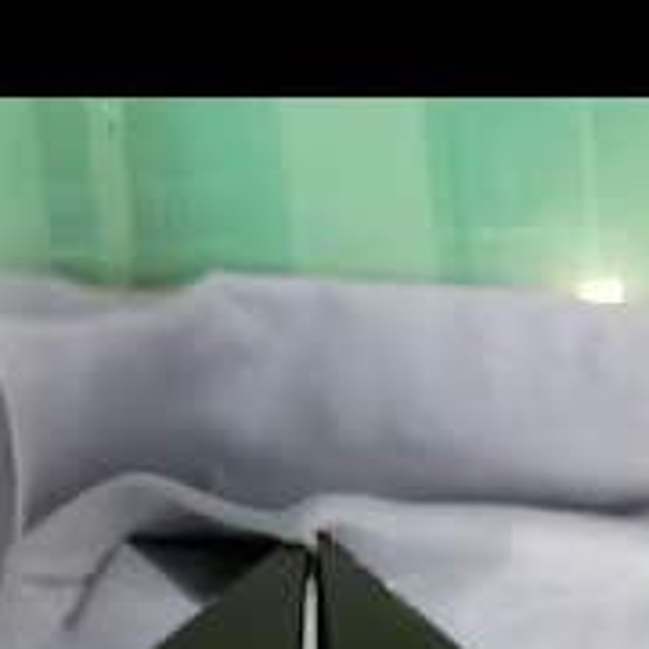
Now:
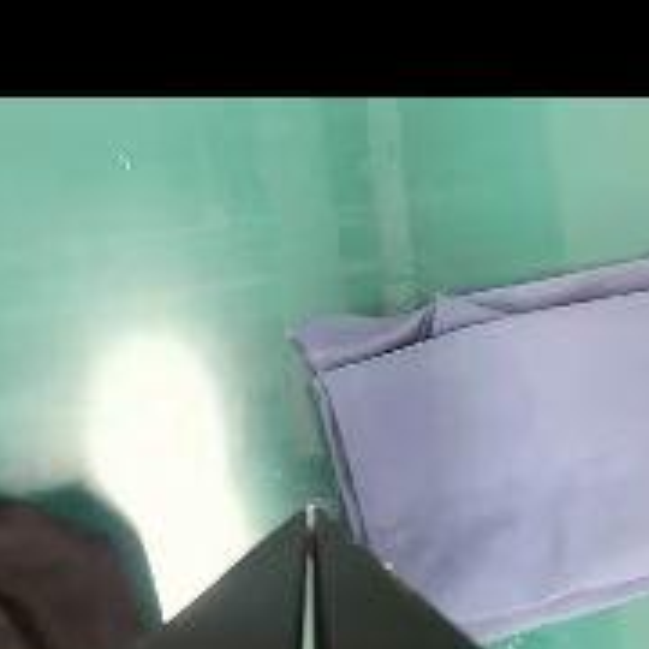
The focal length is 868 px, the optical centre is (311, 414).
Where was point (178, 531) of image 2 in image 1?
out of view
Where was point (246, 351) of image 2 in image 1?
out of view
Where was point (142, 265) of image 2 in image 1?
out of view
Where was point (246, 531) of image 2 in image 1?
out of view
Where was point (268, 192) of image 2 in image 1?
out of view
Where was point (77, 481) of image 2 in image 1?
out of view
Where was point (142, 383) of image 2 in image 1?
out of view
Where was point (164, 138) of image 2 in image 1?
out of view
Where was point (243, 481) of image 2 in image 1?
out of view
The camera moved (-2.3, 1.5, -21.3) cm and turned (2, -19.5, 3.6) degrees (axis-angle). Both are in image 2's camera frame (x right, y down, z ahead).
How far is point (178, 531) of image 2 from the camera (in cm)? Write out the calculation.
Same point in image 1: out of view, so can't triangulate
Estimated depth ≈ 43.6 cm
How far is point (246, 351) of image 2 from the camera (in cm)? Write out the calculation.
Same point in image 1: out of view, so can't triangulate
Estimated depth ≈ 43.9 cm
